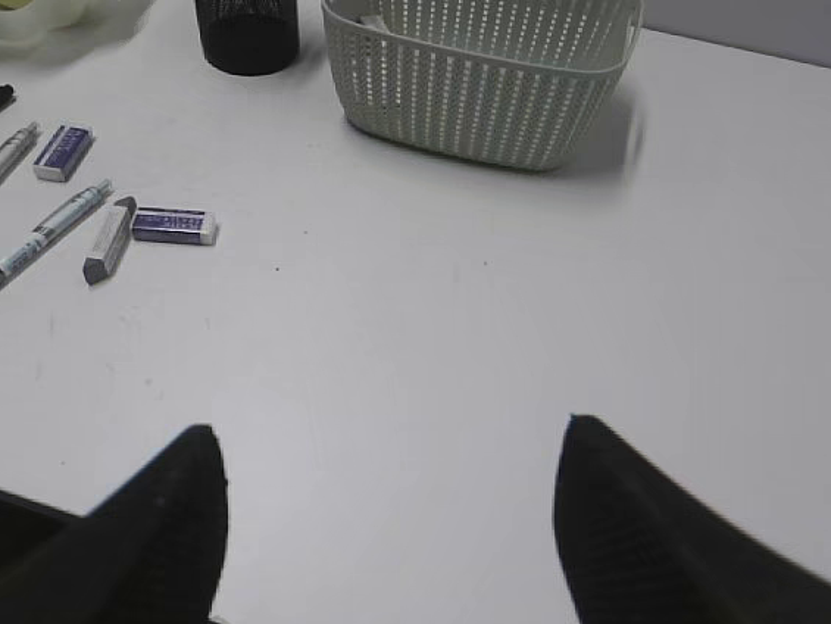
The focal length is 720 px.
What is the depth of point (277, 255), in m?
0.45
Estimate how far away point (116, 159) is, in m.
0.50
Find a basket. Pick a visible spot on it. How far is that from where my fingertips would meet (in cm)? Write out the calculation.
Where the fingertips would meet: pixel (396, 477), depth ≈ 12.1 cm
Basket: pixel (499, 81), depth ≈ 45.1 cm
Forward = object depth - fingertip depth = 45.1 - 12.1 = 33.0 cm
Right of the fingertips ≈ 6.1 cm
Down from the fingertips ≈ -17.7 cm
Total distance = √(forward² + right² + down²) = √(33.0² + 6.1² + (-17.7)²) = 37.9 cm
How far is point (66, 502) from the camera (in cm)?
34.8
